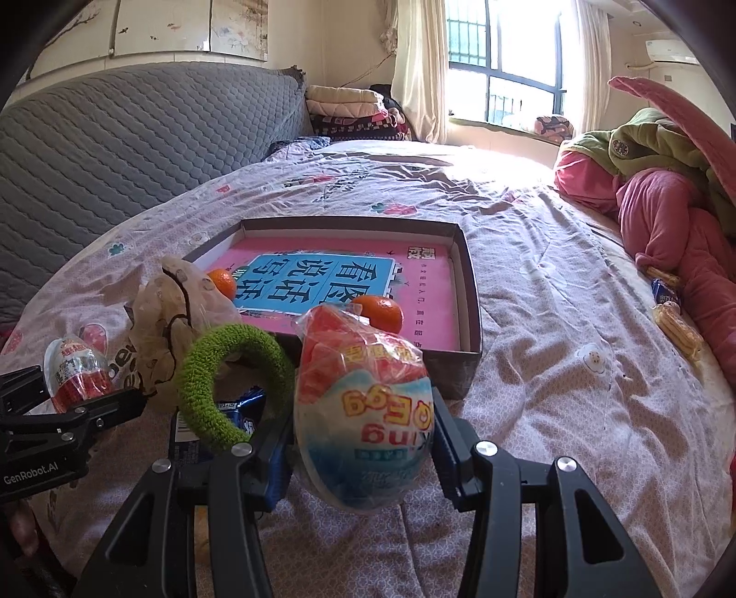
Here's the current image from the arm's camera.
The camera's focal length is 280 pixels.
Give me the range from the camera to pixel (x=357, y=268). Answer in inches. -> roughly 11.1 inches
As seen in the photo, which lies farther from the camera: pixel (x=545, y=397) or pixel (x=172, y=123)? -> pixel (x=172, y=123)
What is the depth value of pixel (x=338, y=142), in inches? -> roughly 58.6 inches
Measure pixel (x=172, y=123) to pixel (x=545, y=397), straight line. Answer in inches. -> roughly 45.5 inches
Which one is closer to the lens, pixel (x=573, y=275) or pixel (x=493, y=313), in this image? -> pixel (x=493, y=313)
